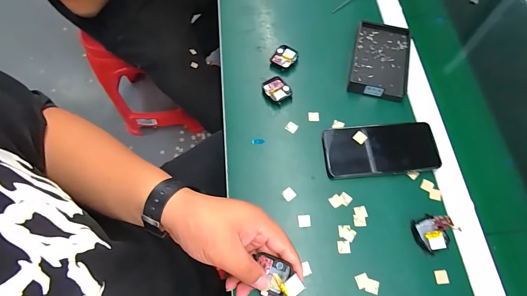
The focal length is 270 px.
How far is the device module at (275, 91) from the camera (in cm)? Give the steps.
Edge pixels: (270, 78), (282, 101)
Real size ~ 4.1 cm
Apparent size = sqrt((282 - 270)**2 + (101 - 78)**2) = 26 px
Distance from the camera = focal length * real size / apparent size = 270 * 4.1 / 26 = 42.6 cm
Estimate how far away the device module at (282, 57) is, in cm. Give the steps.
Edge pixels: (291, 48), (277, 68)
Real size ~ 4.0 cm
Apparent size = sqrt((291 - 277)**2 + (68 - 48)**2) = 24 px
Distance from the camera = focal length * real size / apparent size = 270 * 4.0 / 24 = 45.0 cm
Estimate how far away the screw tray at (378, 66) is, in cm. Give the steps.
Edge pixels: (386, 24), (374, 96)
Real size ~ 12.3 cm
Apparent size = sqrt((386 - 374)**2 + (96 - 24)**2) = 73 px
Distance from the camera = focal length * real size / apparent size = 270 * 12.3 / 73 = 45.5 cm
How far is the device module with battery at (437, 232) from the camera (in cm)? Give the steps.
Edge pixels: (410, 228), (459, 228)
Real size ~ 6.2 cm
Apparent size = 459 - 410 = 49 px
Distance from the camera = focal length * real size / apparent size = 270 * 6.2 / 49 = 34.2 cm
